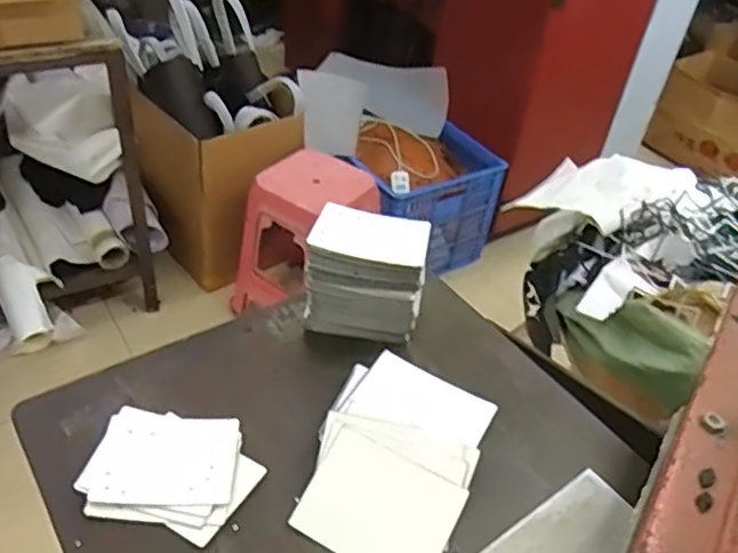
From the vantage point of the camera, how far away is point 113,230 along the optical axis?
1.843 m

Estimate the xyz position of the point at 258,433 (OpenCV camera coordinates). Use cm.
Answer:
(-9.1, 13.0, 54.5)

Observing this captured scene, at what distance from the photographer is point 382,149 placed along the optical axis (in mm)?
2241

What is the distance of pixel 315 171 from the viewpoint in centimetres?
181.5

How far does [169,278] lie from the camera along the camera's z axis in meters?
1.994

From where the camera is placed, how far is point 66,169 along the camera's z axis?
191.7 centimetres

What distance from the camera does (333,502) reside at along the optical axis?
0.490 meters

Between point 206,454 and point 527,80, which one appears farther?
point 527,80

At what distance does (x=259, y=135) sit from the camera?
1820 millimetres

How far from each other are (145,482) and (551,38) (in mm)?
1841

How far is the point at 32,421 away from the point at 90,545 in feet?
0.413

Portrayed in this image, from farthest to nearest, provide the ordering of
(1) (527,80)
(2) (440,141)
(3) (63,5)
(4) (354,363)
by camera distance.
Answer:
(2) (440,141) > (1) (527,80) > (3) (63,5) > (4) (354,363)

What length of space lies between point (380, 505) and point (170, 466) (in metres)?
0.164

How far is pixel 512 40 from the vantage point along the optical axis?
2046 mm

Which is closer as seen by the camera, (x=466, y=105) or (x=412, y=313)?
(x=412, y=313)

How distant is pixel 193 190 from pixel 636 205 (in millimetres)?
1245

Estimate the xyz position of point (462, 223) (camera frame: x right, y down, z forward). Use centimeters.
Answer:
(30.6, -17.5, 217.2)

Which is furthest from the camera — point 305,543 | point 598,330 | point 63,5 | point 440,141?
point 440,141

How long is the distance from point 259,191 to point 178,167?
0.859ft

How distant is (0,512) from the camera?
61.57 inches

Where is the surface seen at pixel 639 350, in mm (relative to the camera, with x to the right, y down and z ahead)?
(417, 114, 1018)

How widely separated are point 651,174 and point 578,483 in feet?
2.867

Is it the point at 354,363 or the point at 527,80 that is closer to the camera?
the point at 354,363
